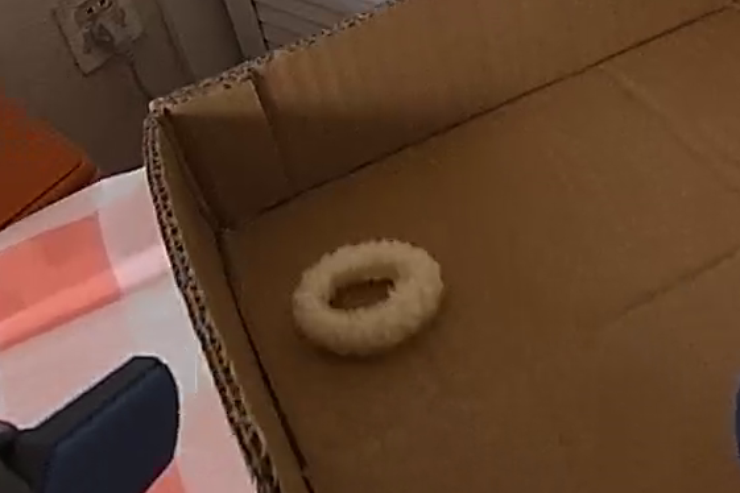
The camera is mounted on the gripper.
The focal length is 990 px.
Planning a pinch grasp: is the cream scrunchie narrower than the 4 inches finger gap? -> yes
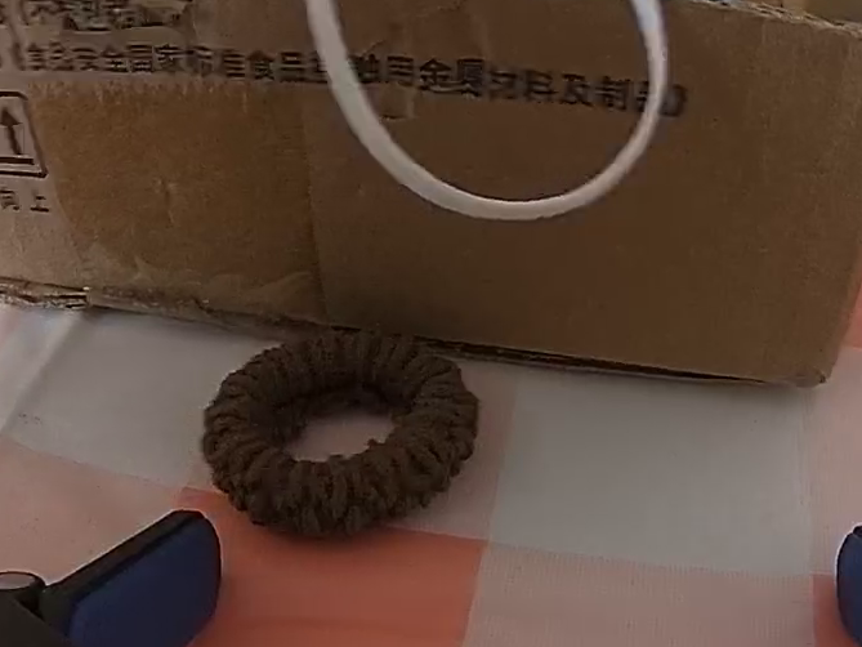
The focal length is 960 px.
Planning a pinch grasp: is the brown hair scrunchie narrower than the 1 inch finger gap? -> no
